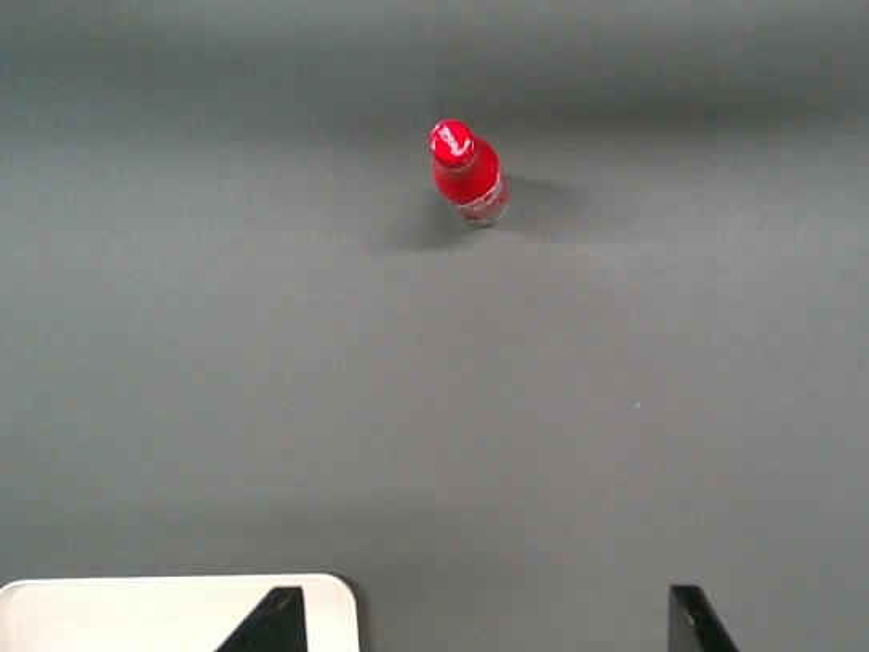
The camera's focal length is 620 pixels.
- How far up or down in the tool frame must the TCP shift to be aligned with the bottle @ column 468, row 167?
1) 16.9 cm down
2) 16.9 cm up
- 2) 16.9 cm up
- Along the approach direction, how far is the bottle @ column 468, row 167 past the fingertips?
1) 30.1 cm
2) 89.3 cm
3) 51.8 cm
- 1) 30.1 cm
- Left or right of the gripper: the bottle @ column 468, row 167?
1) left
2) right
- 1) left
